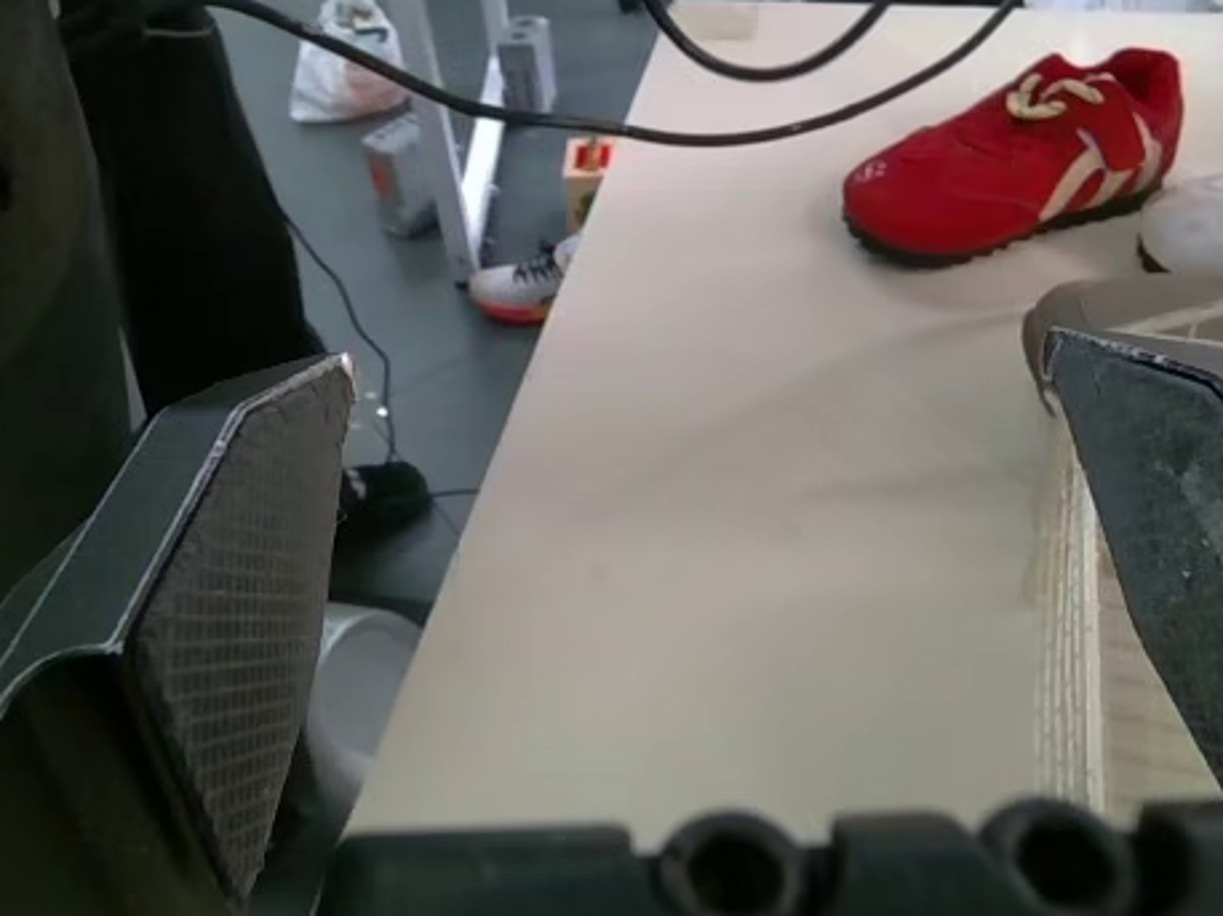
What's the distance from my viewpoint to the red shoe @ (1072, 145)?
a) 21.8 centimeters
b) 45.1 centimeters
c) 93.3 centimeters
b) 45.1 centimeters
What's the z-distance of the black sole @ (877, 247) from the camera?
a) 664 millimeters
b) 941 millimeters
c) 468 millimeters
c) 468 millimeters
